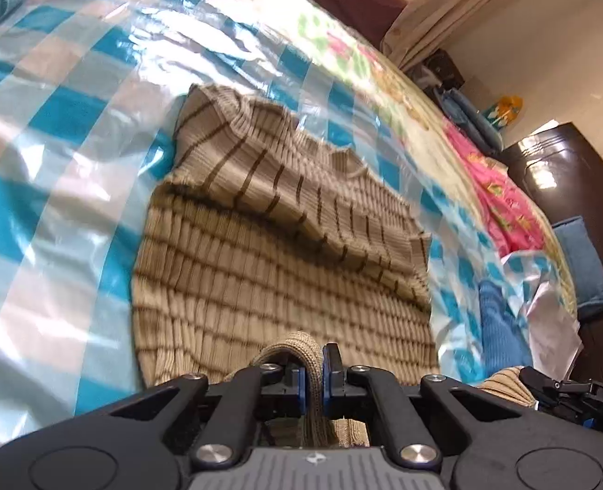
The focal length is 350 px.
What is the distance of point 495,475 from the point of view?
0.04 meters

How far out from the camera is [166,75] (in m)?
0.31

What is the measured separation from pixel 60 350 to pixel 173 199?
14.2 cm

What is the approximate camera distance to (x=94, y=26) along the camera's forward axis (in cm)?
27.1

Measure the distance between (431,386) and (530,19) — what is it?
2.67m

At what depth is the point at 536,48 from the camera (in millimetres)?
1636

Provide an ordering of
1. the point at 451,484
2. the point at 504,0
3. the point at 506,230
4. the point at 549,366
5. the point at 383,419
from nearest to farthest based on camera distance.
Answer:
the point at 451,484, the point at 383,419, the point at 549,366, the point at 506,230, the point at 504,0

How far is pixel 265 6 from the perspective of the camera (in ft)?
2.16

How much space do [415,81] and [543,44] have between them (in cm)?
98.0

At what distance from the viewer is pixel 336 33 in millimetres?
938

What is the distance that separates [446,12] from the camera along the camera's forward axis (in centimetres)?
169.1

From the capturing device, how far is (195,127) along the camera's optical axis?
11.66 inches

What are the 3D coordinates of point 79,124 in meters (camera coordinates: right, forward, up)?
(-0.182, 0.232, 0.102)

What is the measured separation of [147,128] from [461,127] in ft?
5.38

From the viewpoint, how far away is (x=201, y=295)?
0.24m

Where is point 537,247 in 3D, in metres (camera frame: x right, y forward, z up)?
(0.772, 0.957, 0.004)

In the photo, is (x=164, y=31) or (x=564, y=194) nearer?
(x=164, y=31)

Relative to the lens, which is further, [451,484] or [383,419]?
[383,419]

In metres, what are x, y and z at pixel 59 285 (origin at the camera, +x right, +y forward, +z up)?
(-0.148, 0.174, -0.021)

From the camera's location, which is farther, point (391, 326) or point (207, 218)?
point (391, 326)

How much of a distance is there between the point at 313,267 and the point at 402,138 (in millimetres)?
540

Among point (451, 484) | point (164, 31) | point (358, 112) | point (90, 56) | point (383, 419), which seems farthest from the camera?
point (358, 112)

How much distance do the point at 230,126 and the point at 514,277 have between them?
3.010 feet
